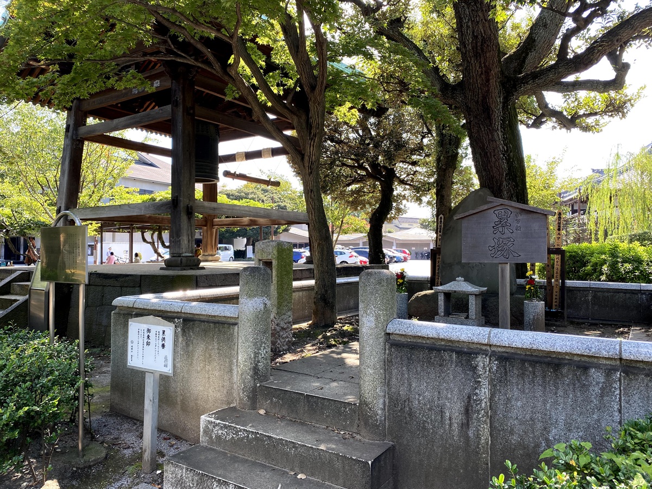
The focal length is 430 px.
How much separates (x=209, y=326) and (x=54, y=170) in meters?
13.9

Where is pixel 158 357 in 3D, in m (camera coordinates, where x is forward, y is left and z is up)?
(4.35, 1.69, -1.14)

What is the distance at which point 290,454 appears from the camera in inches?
145

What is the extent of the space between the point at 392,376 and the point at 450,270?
17.5 ft

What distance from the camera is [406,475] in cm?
357

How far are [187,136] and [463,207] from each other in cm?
580

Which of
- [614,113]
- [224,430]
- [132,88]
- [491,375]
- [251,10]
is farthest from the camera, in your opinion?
[614,113]

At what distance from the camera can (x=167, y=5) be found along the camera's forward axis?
6.21 m

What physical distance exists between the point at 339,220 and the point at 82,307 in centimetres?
2189

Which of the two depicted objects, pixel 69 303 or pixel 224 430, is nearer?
pixel 224 430

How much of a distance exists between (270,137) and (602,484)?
10.8 m

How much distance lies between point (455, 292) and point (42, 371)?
5.74 meters

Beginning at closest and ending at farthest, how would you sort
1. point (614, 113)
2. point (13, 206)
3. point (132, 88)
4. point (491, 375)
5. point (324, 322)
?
point (491, 375), point (324, 322), point (132, 88), point (614, 113), point (13, 206)

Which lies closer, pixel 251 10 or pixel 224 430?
pixel 224 430

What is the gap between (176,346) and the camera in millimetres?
5160

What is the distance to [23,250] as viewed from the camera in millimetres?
31703

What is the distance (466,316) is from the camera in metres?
7.18

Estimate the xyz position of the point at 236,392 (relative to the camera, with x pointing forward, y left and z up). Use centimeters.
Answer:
(457, 95, -157)

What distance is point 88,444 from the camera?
499cm

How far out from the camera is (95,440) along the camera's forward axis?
5.11 m

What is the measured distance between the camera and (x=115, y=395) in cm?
589

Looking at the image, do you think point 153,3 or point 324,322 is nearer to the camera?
point 153,3

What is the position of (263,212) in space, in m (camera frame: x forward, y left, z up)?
(10.68, 1.56, 0.80)
